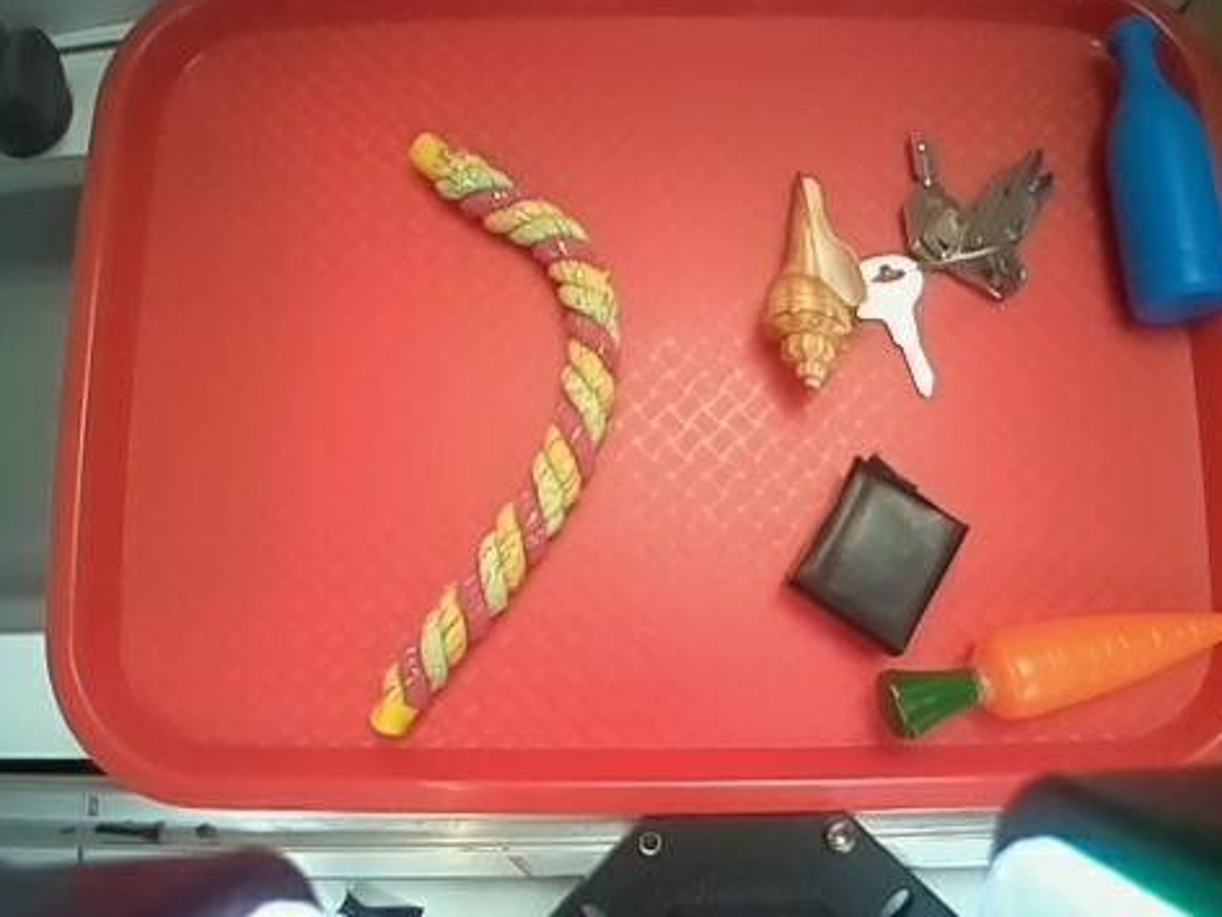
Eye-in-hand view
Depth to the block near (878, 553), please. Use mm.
267 millimeters from the camera.
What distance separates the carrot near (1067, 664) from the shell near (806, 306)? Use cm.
Just about 13.7 centimeters.
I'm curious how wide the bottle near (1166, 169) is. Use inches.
I'd say 1.4 inches.
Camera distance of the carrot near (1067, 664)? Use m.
The depth is 0.262 meters.
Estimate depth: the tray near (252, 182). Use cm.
It's 29.8 centimeters away.
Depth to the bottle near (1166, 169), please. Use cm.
28.2 centimeters.
